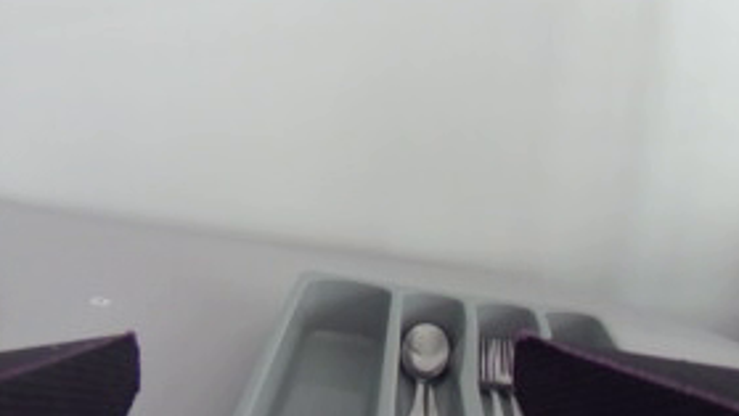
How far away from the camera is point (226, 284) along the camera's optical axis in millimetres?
639

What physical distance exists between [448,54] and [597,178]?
274mm

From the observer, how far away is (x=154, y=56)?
0.76m

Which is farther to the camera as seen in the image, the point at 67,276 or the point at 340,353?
the point at 67,276

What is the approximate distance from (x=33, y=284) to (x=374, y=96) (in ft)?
1.57

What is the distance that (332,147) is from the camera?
796mm

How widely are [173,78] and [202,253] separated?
9.58 inches

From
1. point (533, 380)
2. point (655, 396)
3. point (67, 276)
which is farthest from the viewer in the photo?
point (67, 276)

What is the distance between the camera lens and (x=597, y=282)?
847 millimetres

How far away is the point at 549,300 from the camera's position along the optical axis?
0.73 m

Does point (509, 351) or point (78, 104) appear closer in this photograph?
point (509, 351)

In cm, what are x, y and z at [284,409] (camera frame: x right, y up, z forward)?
(-6.0, -14.7, 41.8)

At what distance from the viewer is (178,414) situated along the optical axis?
1.287ft

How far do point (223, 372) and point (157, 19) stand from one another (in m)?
0.51

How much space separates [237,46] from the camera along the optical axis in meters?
0.76

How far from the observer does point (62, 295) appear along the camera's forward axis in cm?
53.7

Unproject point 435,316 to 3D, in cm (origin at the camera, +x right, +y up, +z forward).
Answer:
(6.0, -9.8, 53.5)
